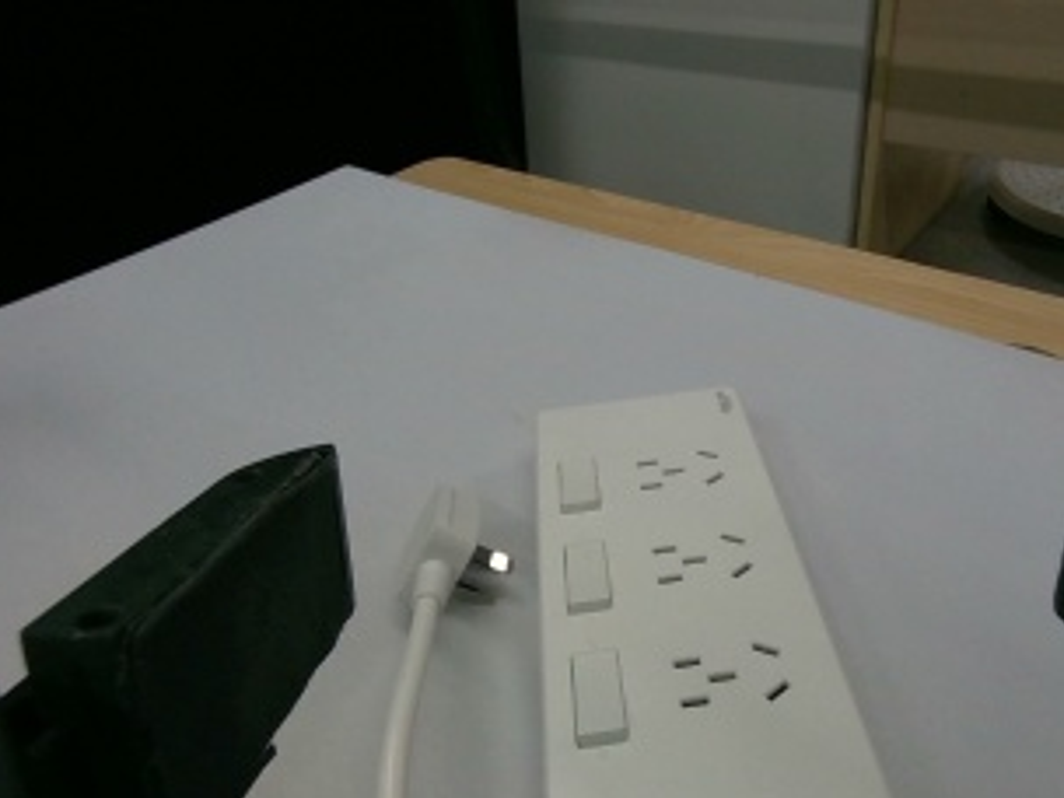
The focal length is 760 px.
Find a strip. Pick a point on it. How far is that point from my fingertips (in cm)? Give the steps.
Where the fingertips would meet: pixel (695, 463), depth ≈ 11.2 cm
Strip: pixel (666, 526), depth ≈ 25.9 cm
Forward = object depth - fingertip depth = 25.9 - 11.2 = 14.7 cm
Right of the fingertips ≈ 0.2 cm
Down from the fingertips ≈ 3.0 cm
Straight-line distance = √(forward² + right² + down²) = √(14.7² + 0.2² + 3.0²) = 15.0 cm
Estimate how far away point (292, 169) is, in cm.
132.5
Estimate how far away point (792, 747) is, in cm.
19.5
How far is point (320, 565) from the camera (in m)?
0.09
